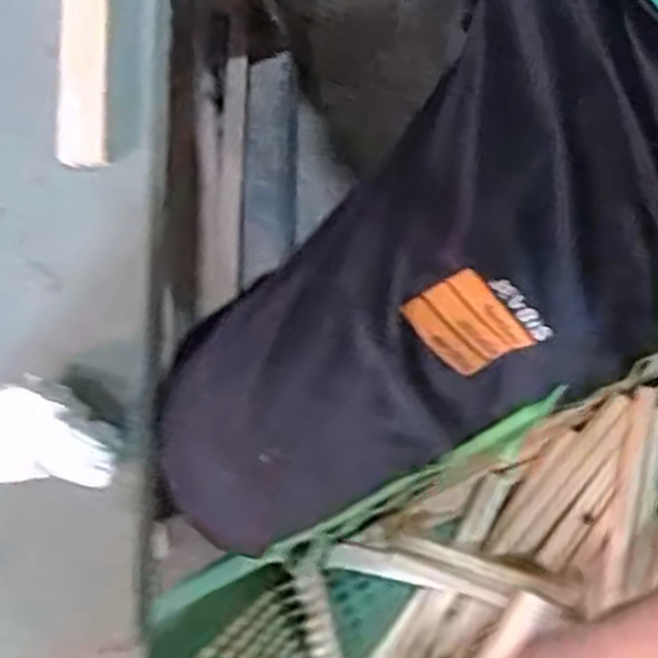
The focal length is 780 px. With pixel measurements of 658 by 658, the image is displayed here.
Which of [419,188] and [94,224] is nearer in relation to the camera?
[419,188]

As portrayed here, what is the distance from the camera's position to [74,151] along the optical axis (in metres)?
0.466

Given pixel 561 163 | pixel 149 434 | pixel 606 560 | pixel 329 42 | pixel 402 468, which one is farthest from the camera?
pixel 329 42

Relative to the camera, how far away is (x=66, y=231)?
488mm

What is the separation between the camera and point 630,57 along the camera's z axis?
0.356 metres

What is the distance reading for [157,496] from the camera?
46.5cm

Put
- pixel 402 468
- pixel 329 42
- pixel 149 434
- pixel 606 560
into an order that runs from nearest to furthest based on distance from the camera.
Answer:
pixel 402 468
pixel 149 434
pixel 606 560
pixel 329 42

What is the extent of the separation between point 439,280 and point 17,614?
0.954 ft

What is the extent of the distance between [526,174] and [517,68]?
0.213 feet

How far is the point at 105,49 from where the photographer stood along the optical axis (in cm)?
47.2

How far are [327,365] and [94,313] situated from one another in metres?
0.149

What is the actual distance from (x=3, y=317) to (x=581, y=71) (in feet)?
1.126

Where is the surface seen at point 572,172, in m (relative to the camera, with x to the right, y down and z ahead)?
(0.120, -0.077, 0.368)

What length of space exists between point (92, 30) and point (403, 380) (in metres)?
0.269

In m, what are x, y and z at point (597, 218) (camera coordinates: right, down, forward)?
(0.130, -0.053, 0.360)

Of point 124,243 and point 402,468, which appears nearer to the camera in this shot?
point 402,468

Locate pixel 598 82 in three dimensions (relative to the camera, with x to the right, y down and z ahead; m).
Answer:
(0.134, -0.124, 0.366)

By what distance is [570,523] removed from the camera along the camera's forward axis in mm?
814

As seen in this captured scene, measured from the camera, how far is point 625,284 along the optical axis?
14.09 inches

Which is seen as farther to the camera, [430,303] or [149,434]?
[149,434]

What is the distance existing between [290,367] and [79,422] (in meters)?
0.119

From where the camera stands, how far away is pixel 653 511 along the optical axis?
0.787 m

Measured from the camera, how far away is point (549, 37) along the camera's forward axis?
0.387 meters
